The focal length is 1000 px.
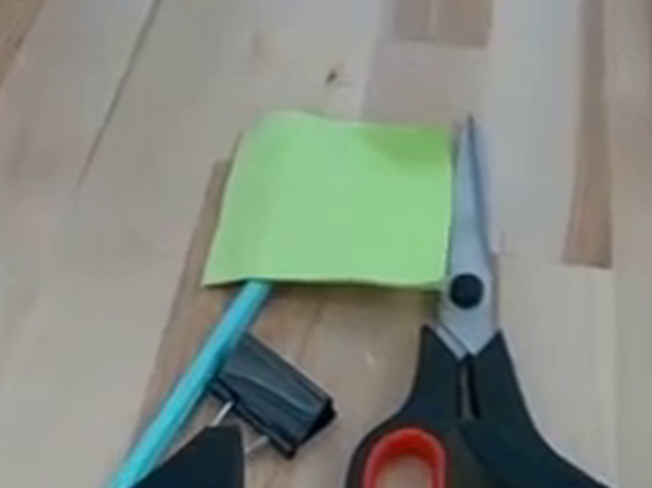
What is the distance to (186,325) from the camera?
306 mm

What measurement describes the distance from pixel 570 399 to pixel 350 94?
143 mm

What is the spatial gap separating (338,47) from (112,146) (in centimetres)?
9.8

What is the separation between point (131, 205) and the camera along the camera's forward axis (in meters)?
0.337

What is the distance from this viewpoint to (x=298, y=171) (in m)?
0.337

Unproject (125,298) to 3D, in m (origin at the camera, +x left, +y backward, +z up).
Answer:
(0.064, -0.312, -0.017)

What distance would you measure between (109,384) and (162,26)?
166 mm

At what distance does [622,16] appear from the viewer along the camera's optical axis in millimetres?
409

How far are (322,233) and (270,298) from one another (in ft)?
0.087

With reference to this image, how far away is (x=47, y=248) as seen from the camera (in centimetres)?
32.4

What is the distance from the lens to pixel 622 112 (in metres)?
0.373

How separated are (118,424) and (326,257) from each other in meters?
0.082

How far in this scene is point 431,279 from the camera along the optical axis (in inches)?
12.25

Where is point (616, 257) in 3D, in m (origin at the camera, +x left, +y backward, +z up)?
(-0.093, -0.329, -0.005)

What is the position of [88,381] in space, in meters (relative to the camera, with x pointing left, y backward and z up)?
(0.071, -0.292, -0.041)

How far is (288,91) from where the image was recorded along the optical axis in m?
0.376

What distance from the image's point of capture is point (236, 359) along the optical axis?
28.8 cm
